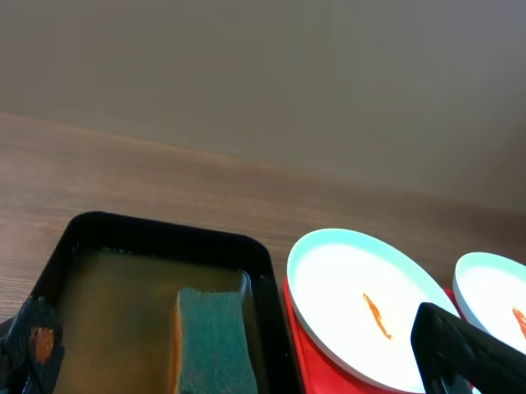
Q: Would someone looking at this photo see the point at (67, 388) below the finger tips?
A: Yes.
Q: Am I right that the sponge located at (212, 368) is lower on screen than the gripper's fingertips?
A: Yes.
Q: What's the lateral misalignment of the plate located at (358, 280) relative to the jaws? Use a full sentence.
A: Taken left-right from the claw, the plate located at (358, 280) is located 0.13 m right.
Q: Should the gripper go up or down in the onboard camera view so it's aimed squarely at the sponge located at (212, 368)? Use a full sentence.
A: In the gripper's camera frame, the direction toward the sponge located at (212, 368) is down.
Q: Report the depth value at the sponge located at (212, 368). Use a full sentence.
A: The sponge located at (212, 368) appears at a camera distance of 0.24 m.
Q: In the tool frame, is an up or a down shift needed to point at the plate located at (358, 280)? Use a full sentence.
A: In gripper coordinates, pointing straight at the plate located at (358, 280) requires the gripper to move down.
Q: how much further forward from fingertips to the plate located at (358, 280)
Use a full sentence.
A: In the pointing direction, the distance still to close between the jaws and the plate located at (358, 280) is 0.23 m.
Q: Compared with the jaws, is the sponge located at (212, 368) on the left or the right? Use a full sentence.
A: The sponge located at (212, 368) lies to the gripper's left.
